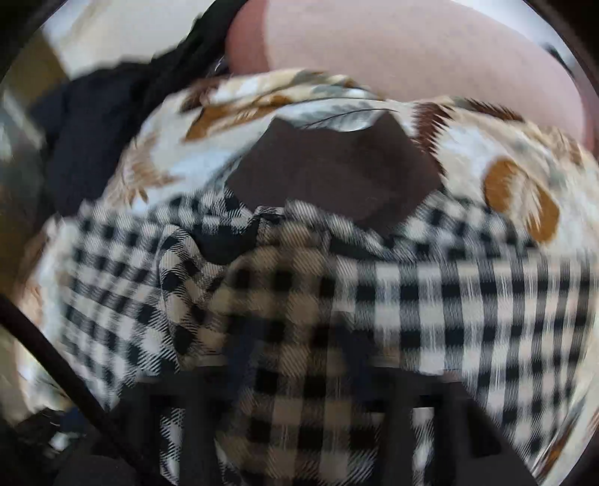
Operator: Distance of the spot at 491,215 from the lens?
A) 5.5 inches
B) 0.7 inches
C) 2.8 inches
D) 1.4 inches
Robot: A
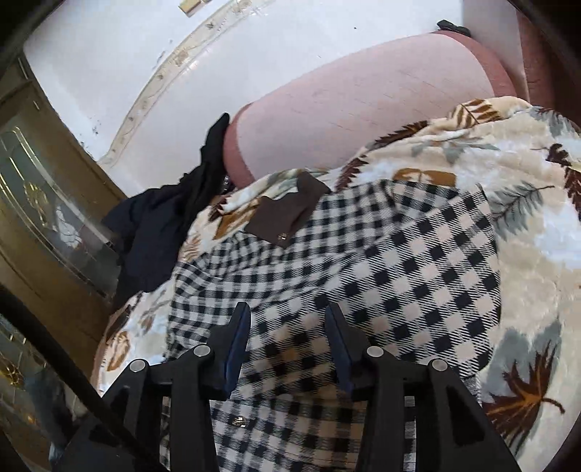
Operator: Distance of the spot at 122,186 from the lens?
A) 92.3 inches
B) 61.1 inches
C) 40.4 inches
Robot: C
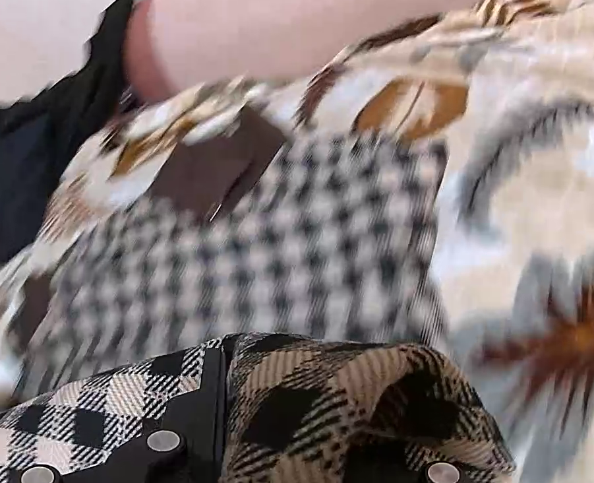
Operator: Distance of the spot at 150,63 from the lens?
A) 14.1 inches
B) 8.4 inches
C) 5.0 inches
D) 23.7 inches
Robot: D
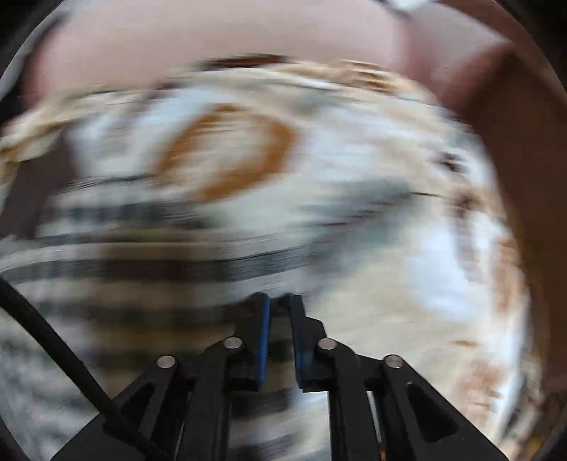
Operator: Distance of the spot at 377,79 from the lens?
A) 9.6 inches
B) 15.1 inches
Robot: A
